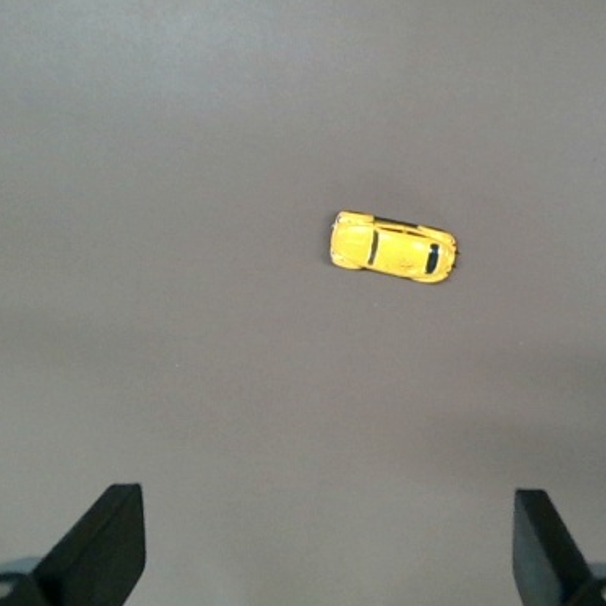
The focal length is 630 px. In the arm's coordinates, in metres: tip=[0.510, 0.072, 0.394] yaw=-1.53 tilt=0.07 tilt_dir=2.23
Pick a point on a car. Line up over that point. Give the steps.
Car: pixel (393, 246)
Spot straight below the gripper: (384, 270)
Offset right in the picture ≈ 0.009 m
Offset up in the picture ≈ 0.026 m
Picture right, in the arm's axes = (cos(yaw), sin(yaw)) = (cos(-1.53), sin(-1.53)) = (0.041, -0.999)
Picture up, in the arm's axes = (-sin(yaw), cos(yaw)) = (0.999, 0.041)
Move = offset right × picture right + offset up × picture up = 0.009 × (0.041, -0.999) + 0.026 × (0.999, 0.041) = (0.026, -0.008) m
New position = tip + move = (0.510, 0.072) + (0.026, -0.008) = (0.536, 0.064) m
Distance to move = √(0.026² + (-0.008)²) = 0.027 m
Already lined up (within 0.02 m)? 0.027 ≥ 0.02, so no
